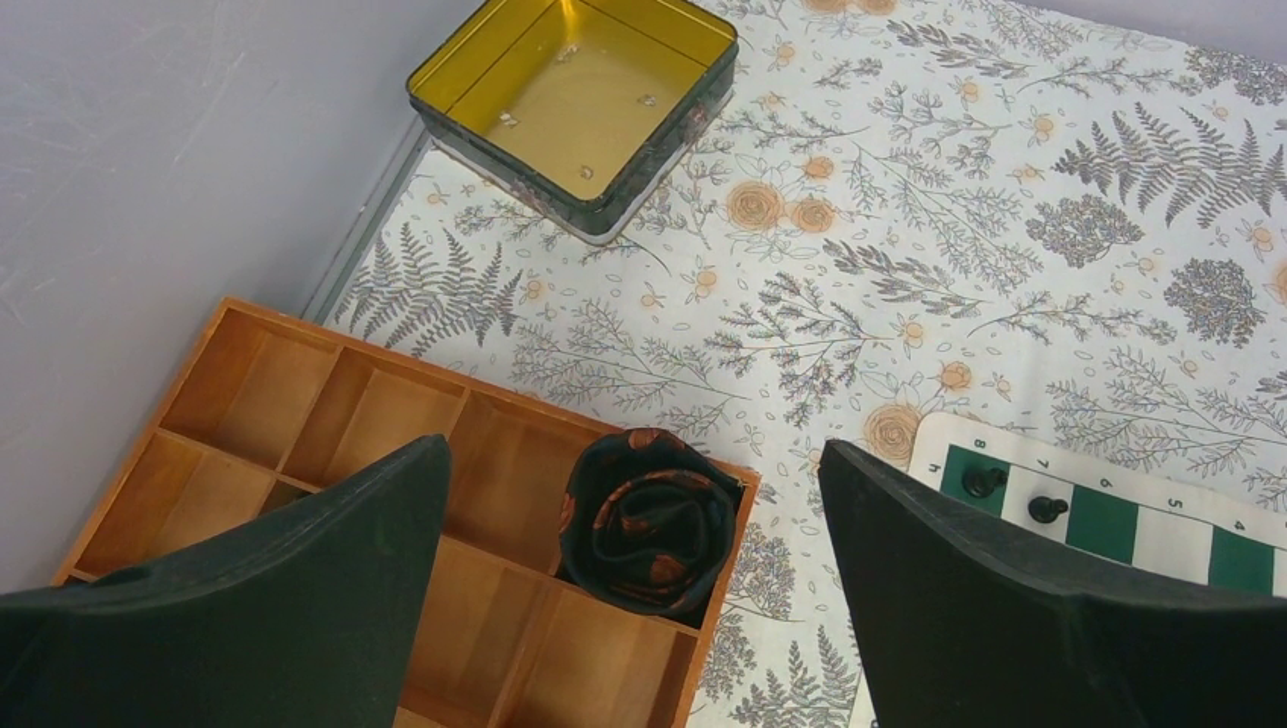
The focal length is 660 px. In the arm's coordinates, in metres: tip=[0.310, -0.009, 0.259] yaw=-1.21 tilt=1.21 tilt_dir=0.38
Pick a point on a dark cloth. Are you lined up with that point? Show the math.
Dark cloth: pixel (650, 499)
Where the gripper would land if lowered vertically: (661, 536)
Offset right in the image ≈ -0.005 m
Offset up in the image ≈ 0.018 m
Image right, in the arm's axes = (cos(yaw), sin(yaw)) = (cos(-1.21), sin(-1.21)) = (0.353, -0.936)
Image up, in the arm's axes = (-sin(yaw), cos(yaw)) = (0.936, 0.353)
Move = offset right × image right + offset up × image up = -0.005 × (0.353, -0.936) + 0.018 × (0.936, 0.353) = (0.015, 0.011) m
Target = tip + move = (0.310, -0.009) + (0.015, 0.011) = (0.325, 0.002) m
Length of the move = √(0.015² + 0.011²) = 0.019 m
Lined up (within 0.02 m)? 0.019 < 0.02, so yes
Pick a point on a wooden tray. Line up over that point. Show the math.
Wooden tray: pixel (280, 364)
Where the gripper would land if lowered vertically: (661, 536)
Offset right in the image ≈ -0.252 m
Offset up in the image ≈ 0.114 m
Image right, in the arm's axes = (cos(yaw), sin(yaw)) = (cos(-1.21), sin(-1.21)) = (0.353, -0.936)
Image up, in the arm's axes = (-sin(yaw), cos(yaw)) = (0.936, 0.353)
Move = offset right × image right + offset up × image up = -0.252 × (0.353, -0.936) + 0.114 × (0.936, 0.353) = (0.018, 0.276) m
Target = tip + move = (0.310, -0.009) + (0.018, 0.276) = (0.328, 0.267) m
Length of the move = √(0.018² + 0.276²) = 0.277 m
Lined up before moving (within 0.02 m)? 0.277 ≥ 0.02, so no
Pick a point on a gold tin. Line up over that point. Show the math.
Gold tin: pixel (569, 91)
Where the gripper would land if lowered vertically: (661, 536)
Offset right in the image ≈ -0.069 m
Offset up in the image ≈ 0.334 m
Image right, in the arm's axes = (cos(yaw), sin(yaw)) = (cos(-1.21), sin(-1.21)) = (0.353, -0.936)
Image up, in the arm's axes = (-sin(yaw), cos(yaw)) = (0.936, 0.353)
Move = offset right × image right + offset up × image up = -0.069 × (0.353, -0.936) + 0.334 × (0.936, 0.353) = (0.288, 0.182) m
Target = tip + move = (0.310, -0.009) + (0.288, 0.182) = (0.598, 0.173) m
Length of the move = √(0.288² + 0.182²) = 0.341 m
Lined up before moving (within 0.02 m)? 0.341 ≥ 0.02, so no
